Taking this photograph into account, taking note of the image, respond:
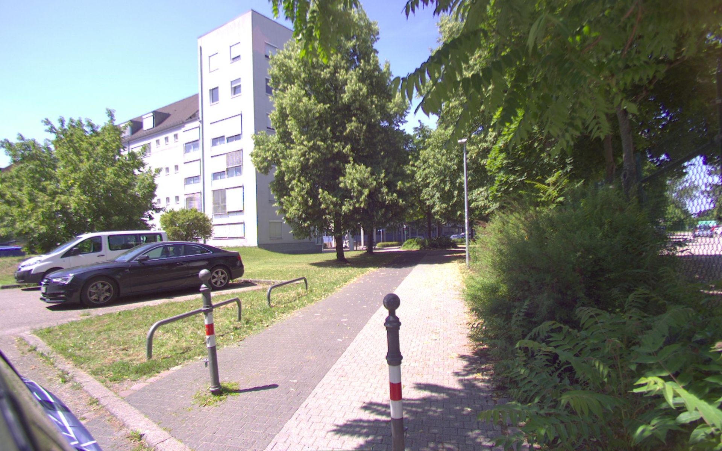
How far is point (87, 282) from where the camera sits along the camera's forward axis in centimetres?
799

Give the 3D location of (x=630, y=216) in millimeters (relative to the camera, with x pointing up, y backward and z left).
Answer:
(76, -3887, -2845)

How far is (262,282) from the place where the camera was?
36.2ft

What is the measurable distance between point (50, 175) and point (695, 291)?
26759 mm

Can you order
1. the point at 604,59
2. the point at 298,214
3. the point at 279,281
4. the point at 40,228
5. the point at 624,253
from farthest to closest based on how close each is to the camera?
the point at 40,228, the point at 298,214, the point at 279,281, the point at 624,253, the point at 604,59

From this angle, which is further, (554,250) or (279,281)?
(279,281)

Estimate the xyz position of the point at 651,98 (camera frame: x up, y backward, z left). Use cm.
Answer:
(62, -190, -150)

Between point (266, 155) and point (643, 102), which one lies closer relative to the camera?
point (643, 102)

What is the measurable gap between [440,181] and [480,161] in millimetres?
1734

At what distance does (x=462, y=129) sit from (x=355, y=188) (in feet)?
42.8

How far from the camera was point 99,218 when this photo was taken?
20.8 meters

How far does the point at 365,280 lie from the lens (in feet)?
38.8

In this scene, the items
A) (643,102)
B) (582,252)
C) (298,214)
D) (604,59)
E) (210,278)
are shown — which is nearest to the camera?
(604,59)

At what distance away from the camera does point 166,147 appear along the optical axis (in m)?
38.7

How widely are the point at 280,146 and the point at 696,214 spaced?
16402mm

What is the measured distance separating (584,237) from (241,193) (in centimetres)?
3129

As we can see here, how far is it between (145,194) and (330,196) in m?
12.7

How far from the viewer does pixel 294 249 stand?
34.2 meters

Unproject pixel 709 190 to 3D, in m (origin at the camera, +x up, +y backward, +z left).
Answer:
(4.62, -52.65, -49.69)

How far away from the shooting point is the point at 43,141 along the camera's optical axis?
76.9 feet

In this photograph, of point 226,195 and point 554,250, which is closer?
point 554,250

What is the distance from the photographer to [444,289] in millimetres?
9292

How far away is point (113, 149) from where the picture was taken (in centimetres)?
2168
